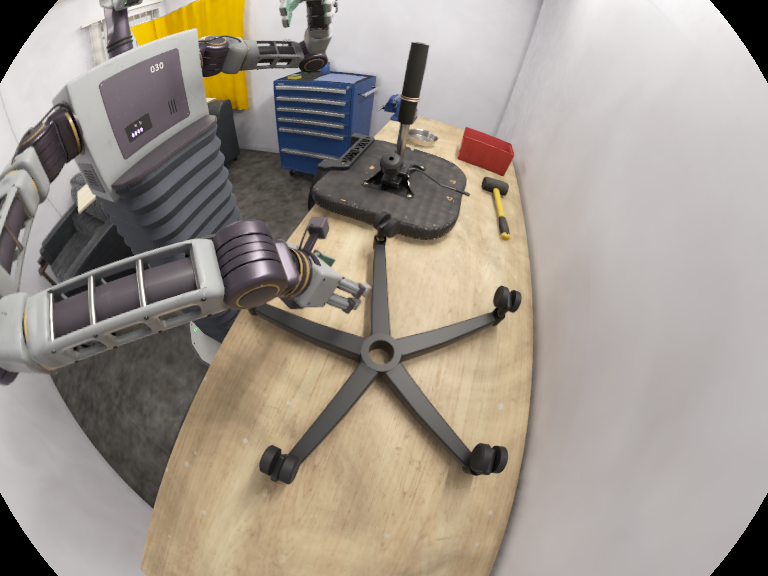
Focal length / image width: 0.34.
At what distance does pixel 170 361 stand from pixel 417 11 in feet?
9.440

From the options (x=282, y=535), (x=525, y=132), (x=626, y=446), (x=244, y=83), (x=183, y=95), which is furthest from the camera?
(x=244, y=83)

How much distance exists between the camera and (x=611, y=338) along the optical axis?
1.054 ft

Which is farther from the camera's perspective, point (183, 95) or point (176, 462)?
point (183, 95)

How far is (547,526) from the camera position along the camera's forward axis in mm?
248

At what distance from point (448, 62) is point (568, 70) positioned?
1209 millimetres

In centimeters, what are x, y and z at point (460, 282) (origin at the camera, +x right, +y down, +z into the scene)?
(19.8, -1.4, 66.1)

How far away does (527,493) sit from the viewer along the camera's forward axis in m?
0.349

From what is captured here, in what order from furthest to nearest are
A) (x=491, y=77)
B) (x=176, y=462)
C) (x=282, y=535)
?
(x=491, y=77), (x=176, y=462), (x=282, y=535)

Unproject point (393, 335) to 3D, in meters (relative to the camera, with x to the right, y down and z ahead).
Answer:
(0.020, 0.102, 0.557)

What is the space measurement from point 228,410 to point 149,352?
1.440 metres

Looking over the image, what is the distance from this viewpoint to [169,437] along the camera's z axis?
3.107 ft

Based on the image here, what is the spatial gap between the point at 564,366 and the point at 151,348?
203.8 centimetres

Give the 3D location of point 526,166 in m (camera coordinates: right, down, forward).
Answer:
(0.632, -0.539, 0.958)

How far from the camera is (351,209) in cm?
68.9

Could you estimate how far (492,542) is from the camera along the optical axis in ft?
1.036

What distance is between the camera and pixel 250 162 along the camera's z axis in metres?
2.362

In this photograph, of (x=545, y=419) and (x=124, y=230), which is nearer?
(x=545, y=419)

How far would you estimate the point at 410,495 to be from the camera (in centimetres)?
37.6

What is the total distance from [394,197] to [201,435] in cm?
76.4

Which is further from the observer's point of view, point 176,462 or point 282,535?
point 176,462

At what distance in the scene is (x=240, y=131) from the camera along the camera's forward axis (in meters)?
2.333

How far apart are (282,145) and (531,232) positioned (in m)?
2.053
